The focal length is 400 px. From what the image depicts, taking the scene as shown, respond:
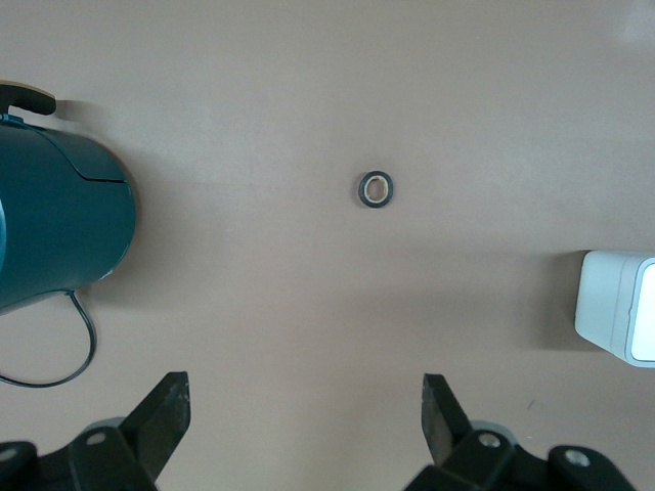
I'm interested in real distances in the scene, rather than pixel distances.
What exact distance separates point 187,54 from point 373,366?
1.804 ft

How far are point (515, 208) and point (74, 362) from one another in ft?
2.412

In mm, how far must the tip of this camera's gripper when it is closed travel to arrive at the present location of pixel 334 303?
459

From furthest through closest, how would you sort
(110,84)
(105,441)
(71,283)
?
(110,84), (71,283), (105,441)

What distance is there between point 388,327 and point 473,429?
0.520 m

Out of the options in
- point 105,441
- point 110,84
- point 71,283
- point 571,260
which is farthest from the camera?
point 571,260

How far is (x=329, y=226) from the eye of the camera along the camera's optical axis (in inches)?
23.92

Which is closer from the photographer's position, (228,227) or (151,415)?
(151,415)

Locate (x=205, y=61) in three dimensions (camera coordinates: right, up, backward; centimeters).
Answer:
(-18.3, 27.4, -57.3)

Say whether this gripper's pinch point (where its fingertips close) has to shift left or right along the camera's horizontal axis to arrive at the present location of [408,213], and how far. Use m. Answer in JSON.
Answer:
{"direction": "right", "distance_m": 0.130}

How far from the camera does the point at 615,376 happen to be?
2.132 ft

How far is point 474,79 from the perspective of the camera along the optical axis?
1.918 ft

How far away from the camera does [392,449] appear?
2.152 ft

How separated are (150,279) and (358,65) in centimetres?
45.1

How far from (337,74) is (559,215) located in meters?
0.403

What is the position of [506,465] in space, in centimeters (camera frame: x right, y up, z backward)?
(4.3, -5.3, -9.6)

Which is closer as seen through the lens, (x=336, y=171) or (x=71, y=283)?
(x=71, y=283)

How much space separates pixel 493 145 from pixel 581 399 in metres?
0.444

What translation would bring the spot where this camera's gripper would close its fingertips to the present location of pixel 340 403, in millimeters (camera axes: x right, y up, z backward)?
(26, -188, -480)

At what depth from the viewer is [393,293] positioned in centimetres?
62.3

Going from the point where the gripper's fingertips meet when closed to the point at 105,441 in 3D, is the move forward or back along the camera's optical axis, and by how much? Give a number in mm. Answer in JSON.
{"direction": "back", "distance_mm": 60}

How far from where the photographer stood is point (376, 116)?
589mm

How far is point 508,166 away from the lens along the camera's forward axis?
0.602 meters

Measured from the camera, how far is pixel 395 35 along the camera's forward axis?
1.886ft

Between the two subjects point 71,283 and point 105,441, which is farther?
point 71,283

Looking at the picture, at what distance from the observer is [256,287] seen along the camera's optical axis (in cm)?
61.7

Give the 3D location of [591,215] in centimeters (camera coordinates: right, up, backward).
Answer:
(40.7, 5.4, -61.4)
